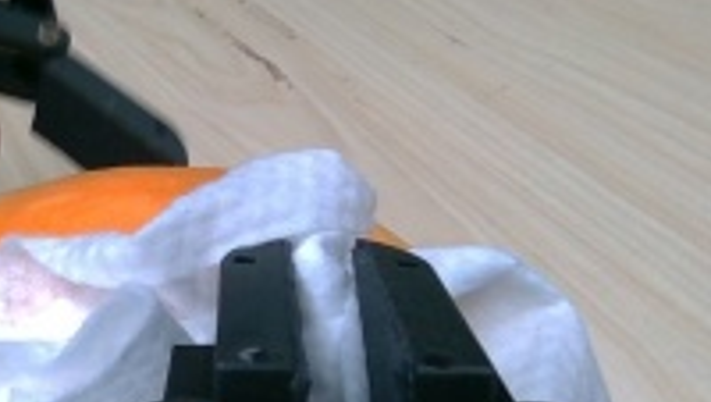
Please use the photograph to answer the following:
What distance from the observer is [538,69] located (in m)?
0.360

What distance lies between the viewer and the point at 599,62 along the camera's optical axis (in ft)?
1.186

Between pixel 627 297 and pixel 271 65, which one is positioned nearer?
pixel 627 297

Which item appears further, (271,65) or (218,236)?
(271,65)

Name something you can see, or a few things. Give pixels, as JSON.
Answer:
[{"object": "white wipe", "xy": [76, 336]}]

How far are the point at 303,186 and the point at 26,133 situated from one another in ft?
0.835

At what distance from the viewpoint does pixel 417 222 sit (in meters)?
0.285

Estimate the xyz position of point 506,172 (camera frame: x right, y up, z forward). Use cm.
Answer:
(5.5, 1.0, 30.5)

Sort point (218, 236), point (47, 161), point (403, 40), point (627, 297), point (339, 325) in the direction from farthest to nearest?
point (403, 40)
point (47, 161)
point (627, 297)
point (218, 236)
point (339, 325)

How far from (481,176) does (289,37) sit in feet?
0.456

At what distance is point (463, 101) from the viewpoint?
34.3cm

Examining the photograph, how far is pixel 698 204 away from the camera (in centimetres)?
28.9

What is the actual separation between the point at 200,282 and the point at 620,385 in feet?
0.517

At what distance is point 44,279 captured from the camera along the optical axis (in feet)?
0.380

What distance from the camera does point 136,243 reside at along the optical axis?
11.9 centimetres

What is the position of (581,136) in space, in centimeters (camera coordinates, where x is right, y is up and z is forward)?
(8.7, 2.5, 32.1)

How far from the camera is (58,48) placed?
6.92 inches

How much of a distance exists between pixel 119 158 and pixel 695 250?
0.193 meters
